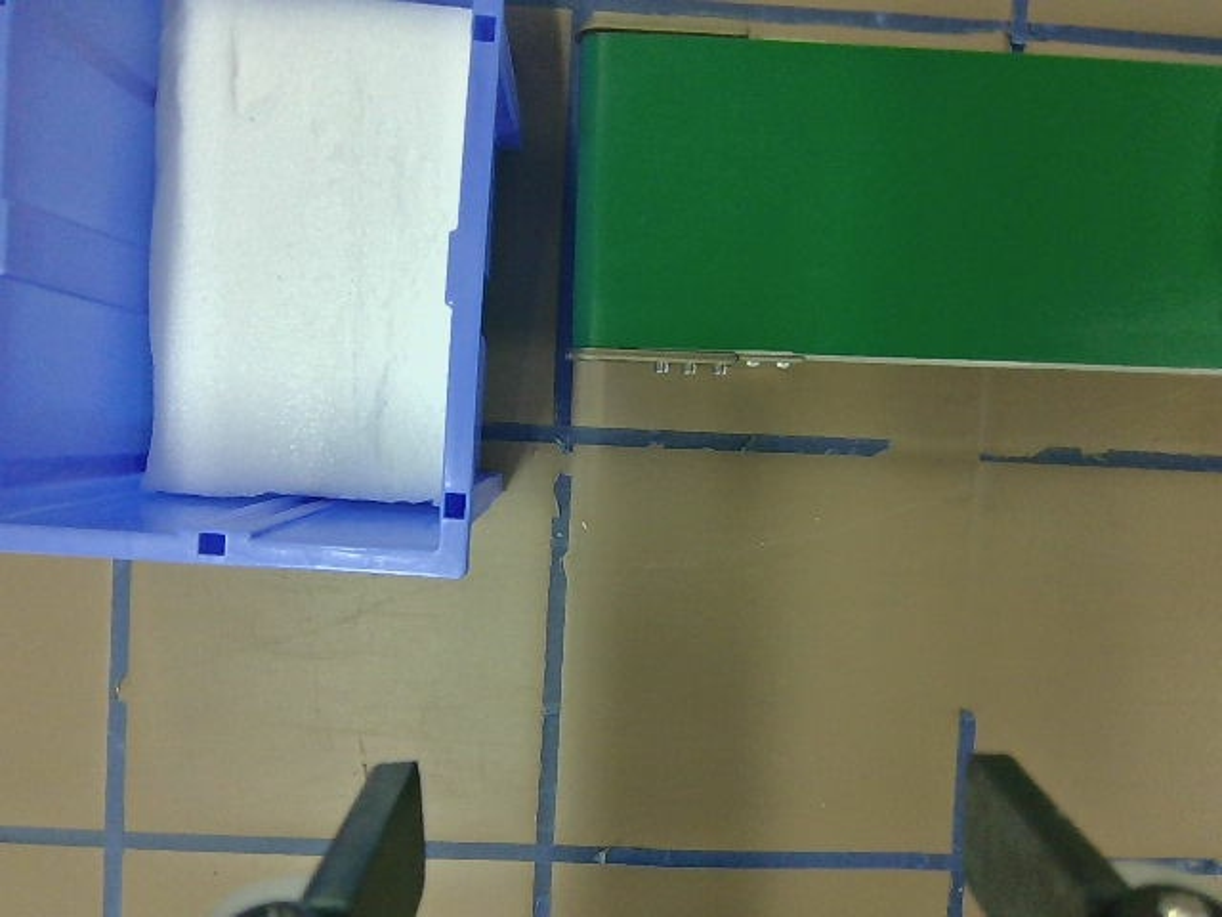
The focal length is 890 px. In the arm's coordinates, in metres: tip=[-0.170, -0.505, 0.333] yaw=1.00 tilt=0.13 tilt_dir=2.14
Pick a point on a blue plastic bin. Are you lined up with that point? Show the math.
Blue plastic bin: pixel (79, 58)
Where the gripper would land: (612, 567)
Gap right in the image: about -0.232 m
Gap up in the image: about 0.241 m
Image right, in the arm's axes = (cos(yaw), sin(yaw)) = (cos(1.00), sin(1.00)) = (0.540, 0.841)
Image up, in the arm's axes = (-sin(yaw), cos(yaw)) = (-0.841, 0.540)
Move = gap right * image right + gap up * image up = -0.232 * (0.540, 0.841) + 0.241 * (-0.841, 0.540) = (-0.328, -0.065) m
Goal = tip + move = (-0.170, -0.505) + (-0.328, -0.065) = (-0.498, -0.570) m
Length of the move = sqrt((-0.328)^2 + (-0.065)^2) = 0.334 m
Lined up (within 0.02 m)? 0.334 >= 0.02, so no
